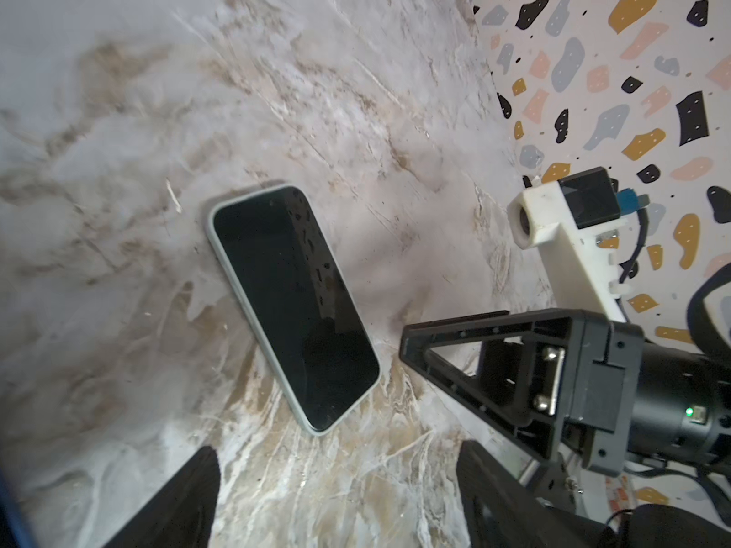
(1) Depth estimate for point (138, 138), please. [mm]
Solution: I'd say 167 millimetres.
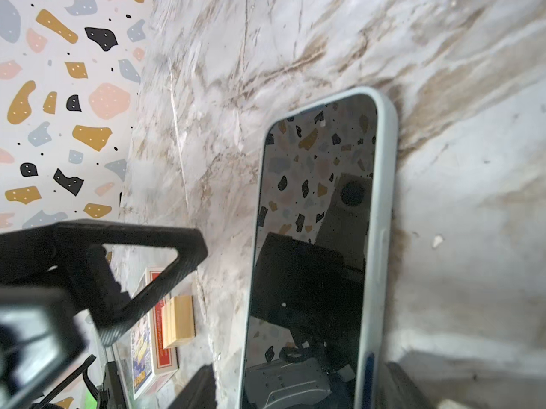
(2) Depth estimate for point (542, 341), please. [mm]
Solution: I'd say 62 millimetres.
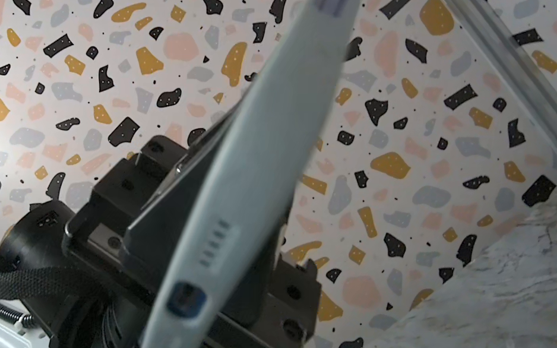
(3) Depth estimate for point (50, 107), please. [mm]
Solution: I'd say 625 millimetres.
